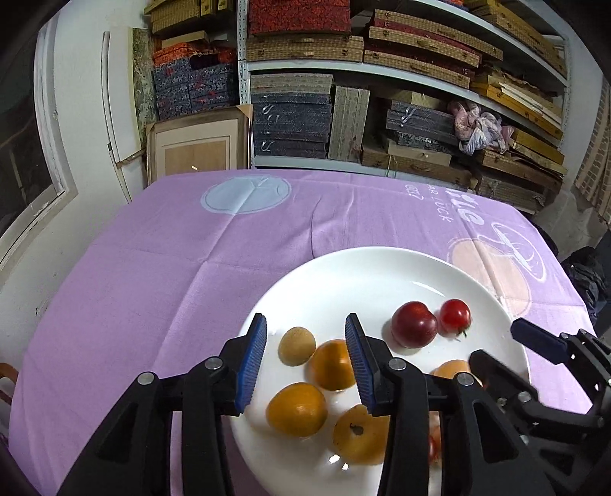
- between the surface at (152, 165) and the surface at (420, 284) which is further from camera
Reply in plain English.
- The surface at (152, 165) is further away.
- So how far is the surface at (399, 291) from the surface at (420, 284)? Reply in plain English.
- Just about 1.0 inches.
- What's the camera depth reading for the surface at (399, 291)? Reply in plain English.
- Looks like 8.9 inches.
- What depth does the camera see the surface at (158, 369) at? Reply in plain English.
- 6.6 inches, roughly.
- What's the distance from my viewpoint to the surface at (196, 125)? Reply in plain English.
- It's roughly 37.3 inches from the lens.
